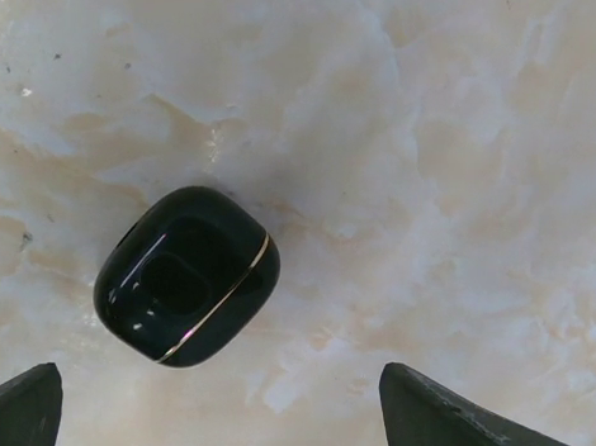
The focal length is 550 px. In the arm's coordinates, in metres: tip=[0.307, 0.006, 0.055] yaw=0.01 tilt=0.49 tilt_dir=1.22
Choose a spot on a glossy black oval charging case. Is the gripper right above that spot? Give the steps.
Glossy black oval charging case: at (188, 276)
Spot straight below the gripper: (210, 344)
Offset right in the picture ≈ -0.006 m
Offset up in the picture ≈ 0.022 m
Picture right, in the arm's axes = (cos(yaw), sin(yaw)) = (cos(0.01), sin(0.01)) = (1.000, 0.010)
Picture up, in the arm's axes = (-sin(yaw), cos(yaw)) = (-0.010, 1.000)
Move = offset right × picture right + offset up × picture up = -0.006 × (1.000, 0.010) + 0.022 × (-0.010, 1.000) = (-0.006, 0.022) m
New position = tip + move = (0.307, 0.006) + (-0.006, 0.022) = (0.301, 0.028) m
Distance to move = √((-0.006)² + 0.022²) = 0.023 m
Lined up (within 0.02 m)? 0.023 ≥ 0.02, so no
